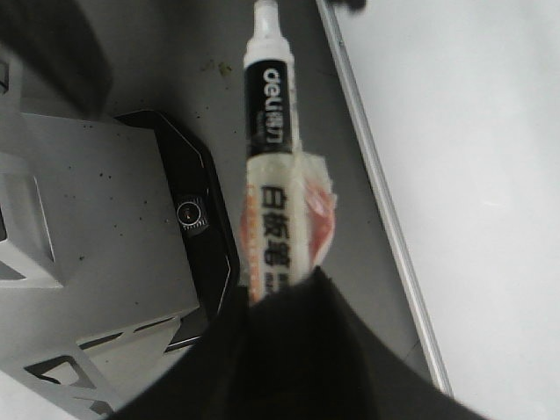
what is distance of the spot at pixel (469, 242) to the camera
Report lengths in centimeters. Maybe 36.0 cm.
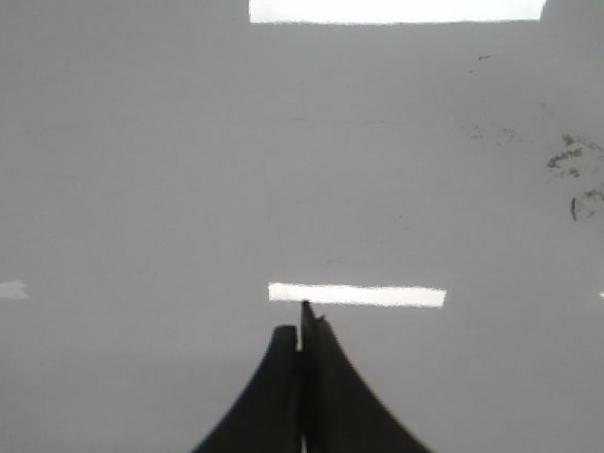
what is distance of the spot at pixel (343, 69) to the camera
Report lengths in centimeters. Maybe 36.7 cm.
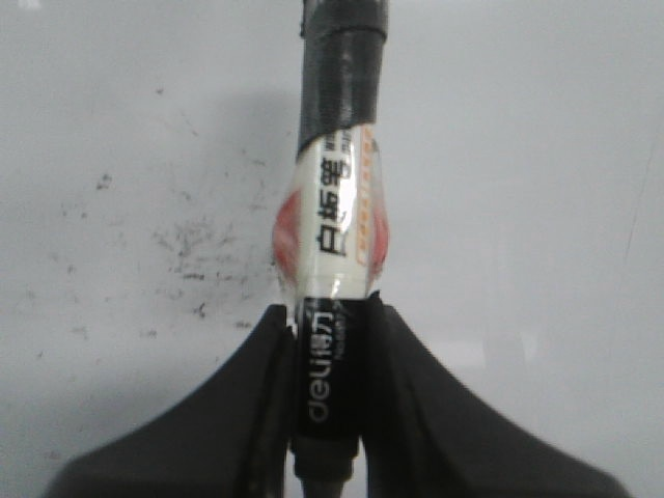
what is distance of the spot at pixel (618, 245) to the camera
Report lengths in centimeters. Maybe 22.7 cm.
